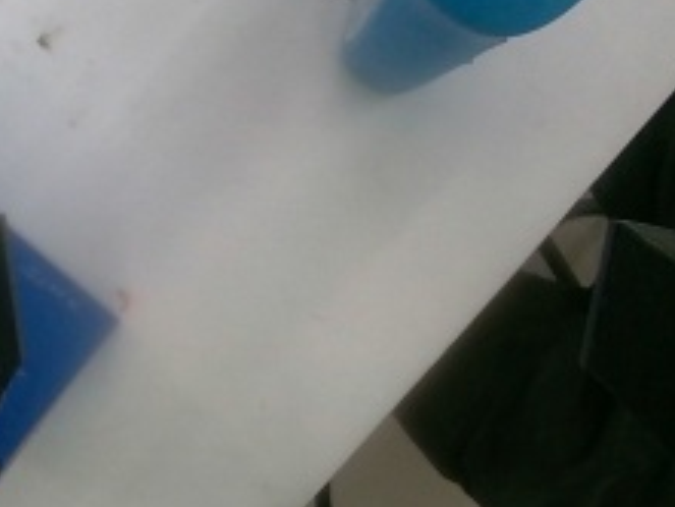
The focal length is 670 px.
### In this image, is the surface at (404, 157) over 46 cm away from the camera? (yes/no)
no

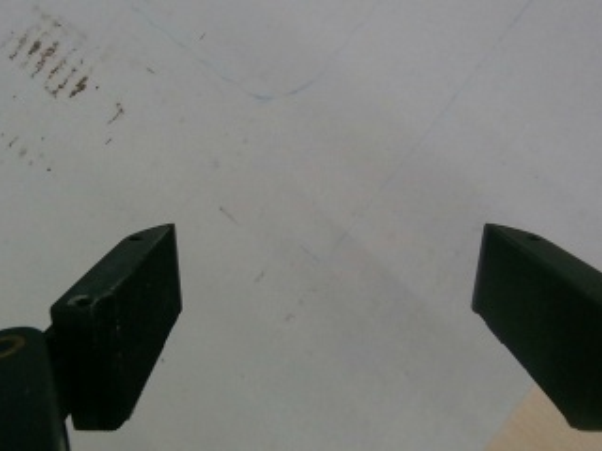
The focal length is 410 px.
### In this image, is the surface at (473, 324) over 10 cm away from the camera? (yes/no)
yes

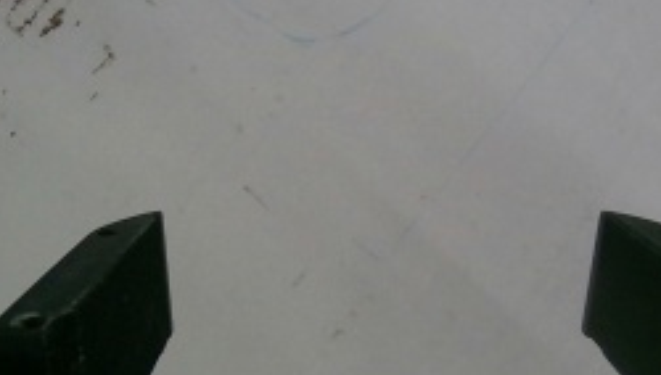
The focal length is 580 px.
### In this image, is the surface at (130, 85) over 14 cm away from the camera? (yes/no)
yes

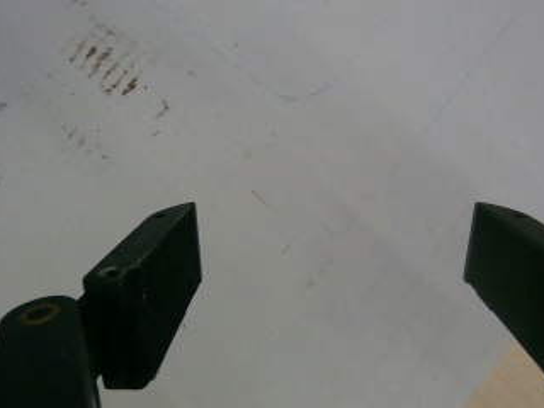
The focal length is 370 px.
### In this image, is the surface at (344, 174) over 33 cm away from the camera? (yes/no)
no

